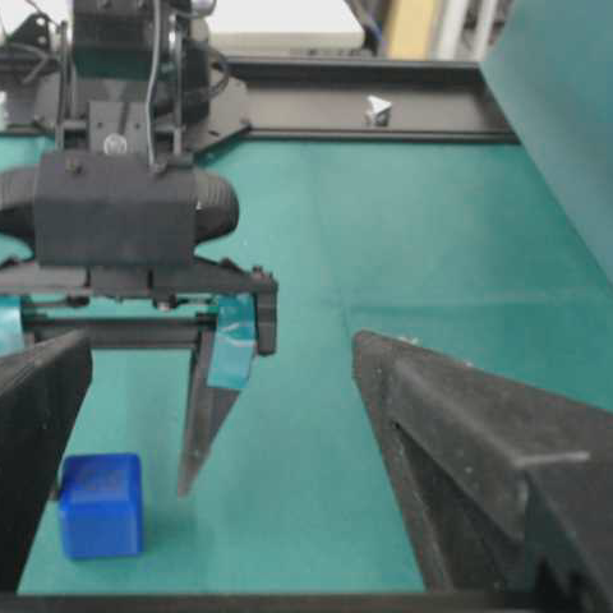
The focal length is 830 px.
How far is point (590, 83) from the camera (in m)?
0.623
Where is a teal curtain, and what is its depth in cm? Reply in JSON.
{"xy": [584, 142], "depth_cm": 63.0}
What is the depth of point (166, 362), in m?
0.500
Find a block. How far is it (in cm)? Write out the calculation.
Pixel: (101, 505)
Edges: (97, 453), (102, 557)
Size in pixels = √((102 − 97)² + (557 − 453)²) = 104 px
Actual size ≈ 4.8 cm
Distance = focal length × actual size ÷ size in pixels = 830 × 4.8 ÷ 104 = 38.3 cm
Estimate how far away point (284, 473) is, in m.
0.437
